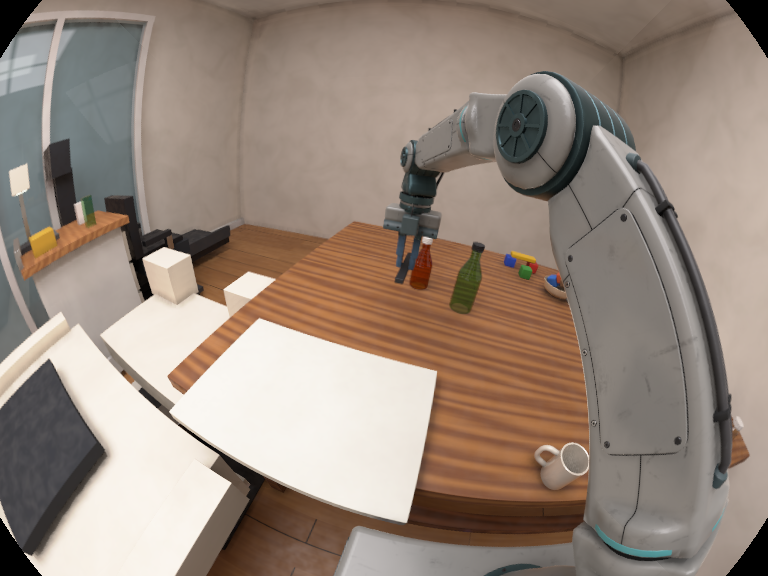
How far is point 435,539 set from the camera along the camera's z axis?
733 mm

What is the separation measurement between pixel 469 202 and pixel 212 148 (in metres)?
3.053

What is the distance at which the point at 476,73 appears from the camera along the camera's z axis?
6.386ft

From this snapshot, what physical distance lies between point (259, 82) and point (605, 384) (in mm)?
3881

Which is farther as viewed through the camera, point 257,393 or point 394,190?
point 394,190

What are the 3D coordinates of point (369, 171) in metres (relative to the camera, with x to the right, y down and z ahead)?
(-0.157, -1.259, 2.727)

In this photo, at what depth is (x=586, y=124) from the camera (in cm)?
10.4

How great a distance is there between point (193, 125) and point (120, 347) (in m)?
2.692

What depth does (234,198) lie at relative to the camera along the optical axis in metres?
3.168

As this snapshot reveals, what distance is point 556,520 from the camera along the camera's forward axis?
56.7 centimetres

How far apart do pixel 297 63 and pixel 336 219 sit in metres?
2.026

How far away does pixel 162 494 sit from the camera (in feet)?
1.009

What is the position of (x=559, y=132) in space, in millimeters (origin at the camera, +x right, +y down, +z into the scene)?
(103, -92, 117)

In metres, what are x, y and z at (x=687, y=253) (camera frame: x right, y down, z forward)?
(0.139, -0.016, 0.065)

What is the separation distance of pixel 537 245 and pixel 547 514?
2560 millimetres

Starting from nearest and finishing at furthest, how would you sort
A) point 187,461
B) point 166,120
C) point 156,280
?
1. point 187,461
2. point 156,280
3. point 166,120

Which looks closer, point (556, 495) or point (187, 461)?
point (556, 495)

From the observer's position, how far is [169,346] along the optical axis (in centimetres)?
73.7

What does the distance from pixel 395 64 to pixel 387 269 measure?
246.3 centimetres

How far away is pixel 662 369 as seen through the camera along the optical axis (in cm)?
7.0

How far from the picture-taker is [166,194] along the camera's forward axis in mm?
2069

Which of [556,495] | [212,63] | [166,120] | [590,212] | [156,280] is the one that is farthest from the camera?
[212,63]

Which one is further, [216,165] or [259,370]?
[216,165]
